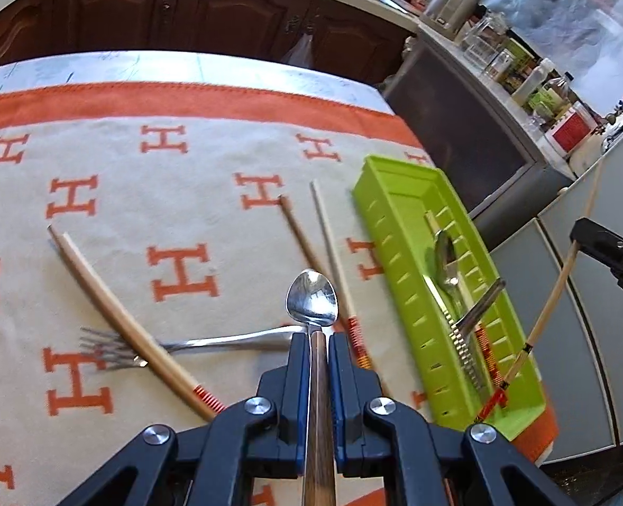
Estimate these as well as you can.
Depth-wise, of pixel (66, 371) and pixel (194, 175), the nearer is pixel (66, 371).
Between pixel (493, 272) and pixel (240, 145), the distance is 29.7 cm.
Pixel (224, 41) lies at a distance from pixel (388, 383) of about 94.1 cm.
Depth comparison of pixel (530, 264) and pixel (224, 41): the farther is pixel (224, 41).
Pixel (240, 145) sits 32.2 cm from the camera.
